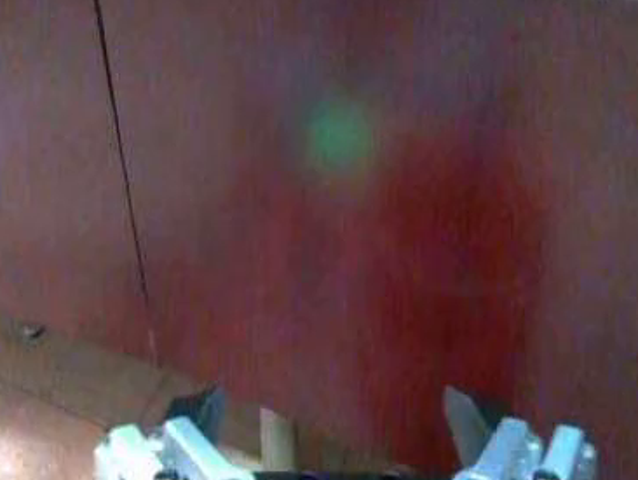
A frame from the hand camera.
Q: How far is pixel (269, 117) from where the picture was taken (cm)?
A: 45.7 cm
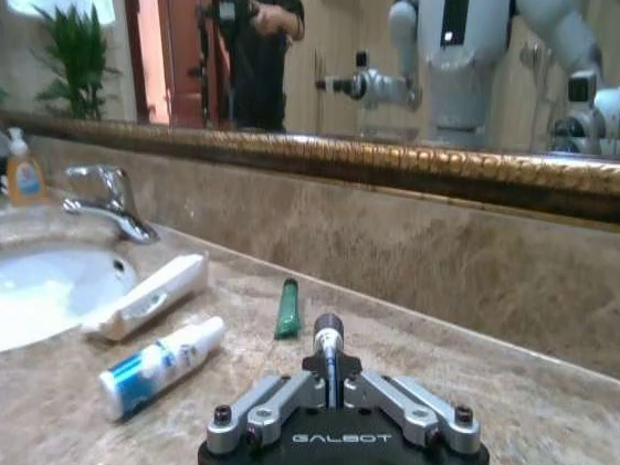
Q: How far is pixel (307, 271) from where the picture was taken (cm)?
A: 61.3 cm
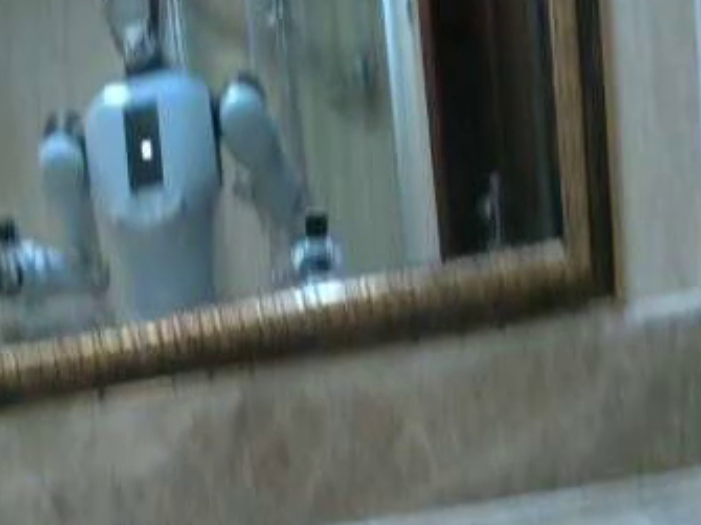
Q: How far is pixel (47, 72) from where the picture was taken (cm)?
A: 285.1 cm
